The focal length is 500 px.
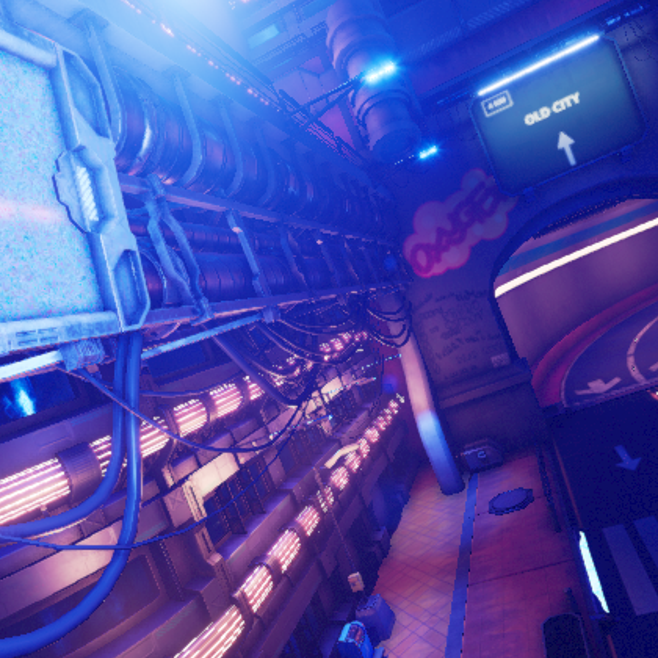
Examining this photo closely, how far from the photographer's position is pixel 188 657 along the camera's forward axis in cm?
1094

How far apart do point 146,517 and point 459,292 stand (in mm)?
20334

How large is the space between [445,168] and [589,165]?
24.6ft

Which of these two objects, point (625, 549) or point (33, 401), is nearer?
point (33, 401)

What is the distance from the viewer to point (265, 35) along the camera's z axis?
39.9 metres

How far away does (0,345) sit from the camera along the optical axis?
14.4 ft

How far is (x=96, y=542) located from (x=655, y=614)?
13.5m

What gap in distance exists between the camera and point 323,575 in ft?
55.5

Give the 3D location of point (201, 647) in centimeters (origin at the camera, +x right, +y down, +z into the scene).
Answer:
(-258, 667, 1115)

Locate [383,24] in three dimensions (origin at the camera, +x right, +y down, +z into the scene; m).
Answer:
(2.91, -15.76, 25.27)

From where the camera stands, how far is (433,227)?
27.4m

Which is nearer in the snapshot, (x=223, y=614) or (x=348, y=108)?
(x=223, y=614)

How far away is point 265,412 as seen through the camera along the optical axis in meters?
17.3

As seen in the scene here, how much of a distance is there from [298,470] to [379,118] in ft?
54.2

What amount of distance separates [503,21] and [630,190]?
1190 centimetres

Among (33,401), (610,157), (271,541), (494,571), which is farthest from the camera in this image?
(610,157)

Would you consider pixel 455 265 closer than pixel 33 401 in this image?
No

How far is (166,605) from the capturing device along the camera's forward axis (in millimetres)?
11708

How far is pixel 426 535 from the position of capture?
71.6ft

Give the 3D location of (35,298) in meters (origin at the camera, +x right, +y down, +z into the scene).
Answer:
(-2.64, -0.29, 4.97)

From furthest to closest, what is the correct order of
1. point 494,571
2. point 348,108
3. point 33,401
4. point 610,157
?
point 348,108, point 610,157, point 494,571, point 33,401

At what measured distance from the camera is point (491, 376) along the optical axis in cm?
2705

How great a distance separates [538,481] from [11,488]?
1985 centimetres
